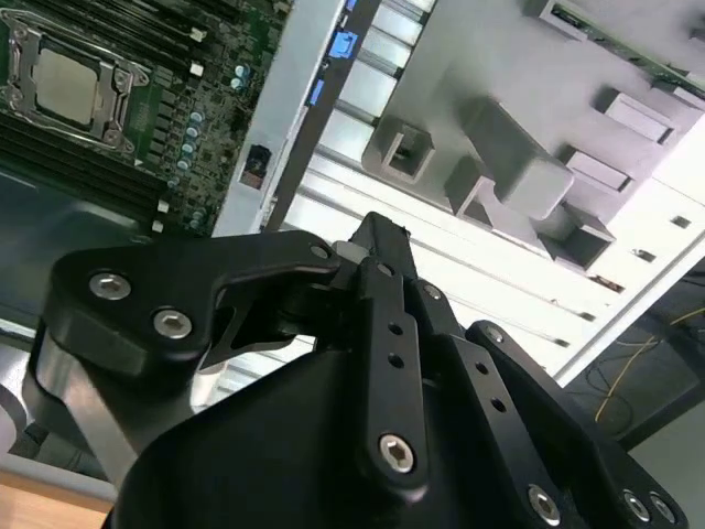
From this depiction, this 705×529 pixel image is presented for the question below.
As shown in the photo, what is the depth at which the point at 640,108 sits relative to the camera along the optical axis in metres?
0.311

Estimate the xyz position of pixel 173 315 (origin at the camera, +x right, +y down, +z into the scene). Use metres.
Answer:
(-0.031, 0.009, 0.076)

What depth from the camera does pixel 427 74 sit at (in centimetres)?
31.8

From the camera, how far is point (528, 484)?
0.068 m

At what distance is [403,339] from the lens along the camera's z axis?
95 mm

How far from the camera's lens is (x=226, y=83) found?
0.315 metres

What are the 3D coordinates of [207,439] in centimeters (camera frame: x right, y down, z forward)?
(-2.0, 2.5, 6.2)

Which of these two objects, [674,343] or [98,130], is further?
[674,343]

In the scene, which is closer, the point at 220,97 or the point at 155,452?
the point at 155,452

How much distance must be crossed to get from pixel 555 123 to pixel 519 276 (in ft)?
0.480

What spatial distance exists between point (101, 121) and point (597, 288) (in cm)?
45.6

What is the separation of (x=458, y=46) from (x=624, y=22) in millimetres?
110

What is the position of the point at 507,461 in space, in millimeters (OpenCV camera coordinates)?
(26, 33, 71)

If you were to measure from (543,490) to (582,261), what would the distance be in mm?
333

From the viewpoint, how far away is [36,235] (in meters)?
0.320

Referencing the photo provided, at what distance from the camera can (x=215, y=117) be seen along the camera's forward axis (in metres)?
0.329

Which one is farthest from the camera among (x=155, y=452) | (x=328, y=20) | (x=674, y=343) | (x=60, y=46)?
(x=674, y=343)

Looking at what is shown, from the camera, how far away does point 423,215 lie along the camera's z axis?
1.262ft

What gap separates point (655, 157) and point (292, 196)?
29.0 centimetres

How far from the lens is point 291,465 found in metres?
0.064

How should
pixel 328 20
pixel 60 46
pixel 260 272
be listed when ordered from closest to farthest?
1. pixel 260 272
2. pixel 328 20
3. pixel 60 46

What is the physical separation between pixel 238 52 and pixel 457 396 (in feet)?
0.962
